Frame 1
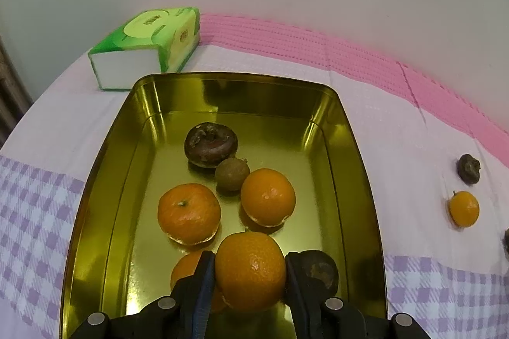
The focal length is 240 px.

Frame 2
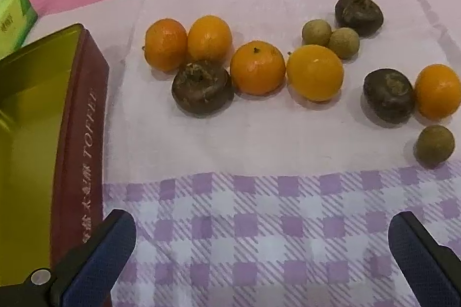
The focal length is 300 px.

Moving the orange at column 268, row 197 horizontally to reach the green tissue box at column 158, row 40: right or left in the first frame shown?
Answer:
left
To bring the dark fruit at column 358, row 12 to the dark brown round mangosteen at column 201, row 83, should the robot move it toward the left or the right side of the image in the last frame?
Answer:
left
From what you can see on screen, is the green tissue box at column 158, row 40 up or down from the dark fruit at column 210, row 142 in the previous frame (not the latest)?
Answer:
up
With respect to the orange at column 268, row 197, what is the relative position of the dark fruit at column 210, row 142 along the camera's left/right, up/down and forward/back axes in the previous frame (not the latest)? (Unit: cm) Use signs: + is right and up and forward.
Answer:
[-4.2, 4.2, 2.7]
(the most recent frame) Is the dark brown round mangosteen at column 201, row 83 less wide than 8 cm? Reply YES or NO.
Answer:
YES
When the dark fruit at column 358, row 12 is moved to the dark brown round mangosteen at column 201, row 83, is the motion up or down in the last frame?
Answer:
down
